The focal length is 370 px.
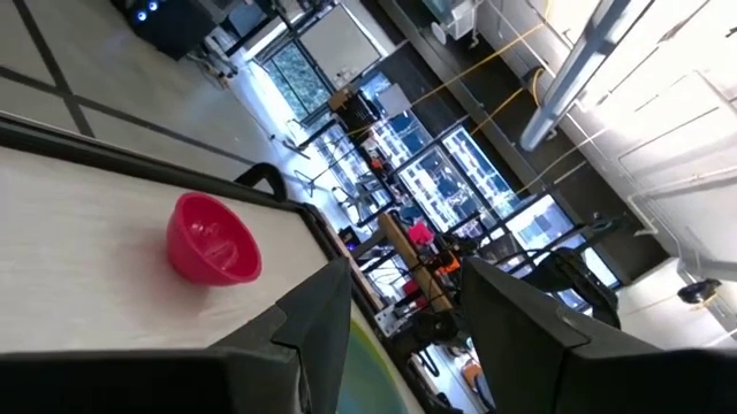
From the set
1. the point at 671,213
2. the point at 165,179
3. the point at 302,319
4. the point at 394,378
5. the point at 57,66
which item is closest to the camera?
the point at 302,319

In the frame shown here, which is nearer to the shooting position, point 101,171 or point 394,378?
point 101,171

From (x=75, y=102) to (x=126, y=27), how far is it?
4.472 ft

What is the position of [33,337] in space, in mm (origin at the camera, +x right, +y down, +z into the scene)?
(-215, 81, 235)

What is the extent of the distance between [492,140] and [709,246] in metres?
2.26

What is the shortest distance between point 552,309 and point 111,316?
0.34m

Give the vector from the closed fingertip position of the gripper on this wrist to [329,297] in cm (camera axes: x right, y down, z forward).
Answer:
(-1.9, -0.1, -3.1)

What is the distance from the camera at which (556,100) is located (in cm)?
291.7

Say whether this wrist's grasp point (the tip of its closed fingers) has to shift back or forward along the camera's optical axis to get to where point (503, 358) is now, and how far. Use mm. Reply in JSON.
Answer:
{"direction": "back", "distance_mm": 31}

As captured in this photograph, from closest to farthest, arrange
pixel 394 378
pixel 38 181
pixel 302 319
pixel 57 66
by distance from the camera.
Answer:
pixel 302 319, pixel 38 181, pixel 394 378, pixel 57 66

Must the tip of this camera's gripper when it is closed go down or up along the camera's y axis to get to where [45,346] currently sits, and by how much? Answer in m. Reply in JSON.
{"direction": "down", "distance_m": 0.069}

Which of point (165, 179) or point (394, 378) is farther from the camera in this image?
point (394, 378)

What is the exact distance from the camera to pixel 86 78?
188.2cm

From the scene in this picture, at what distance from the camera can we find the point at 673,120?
293.8 cm

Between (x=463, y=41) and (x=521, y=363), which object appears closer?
(x=521, y=363)

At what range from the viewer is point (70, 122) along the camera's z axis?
1593mm

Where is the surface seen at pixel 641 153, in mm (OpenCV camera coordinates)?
(2536, -537, 3465)

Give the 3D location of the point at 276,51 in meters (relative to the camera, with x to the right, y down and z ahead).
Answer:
(-1.180, -1.986, 4.616)

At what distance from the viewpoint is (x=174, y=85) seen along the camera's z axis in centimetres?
276.2

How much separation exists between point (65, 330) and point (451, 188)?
13.624 ft

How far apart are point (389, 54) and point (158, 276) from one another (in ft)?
15.09

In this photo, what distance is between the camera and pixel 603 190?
13.565ft

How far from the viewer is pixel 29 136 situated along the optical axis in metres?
0.32

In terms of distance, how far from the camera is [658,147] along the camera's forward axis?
3247mm

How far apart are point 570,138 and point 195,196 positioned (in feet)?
15.15

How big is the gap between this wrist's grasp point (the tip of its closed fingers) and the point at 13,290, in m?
0.28

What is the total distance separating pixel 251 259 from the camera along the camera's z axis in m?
0.45
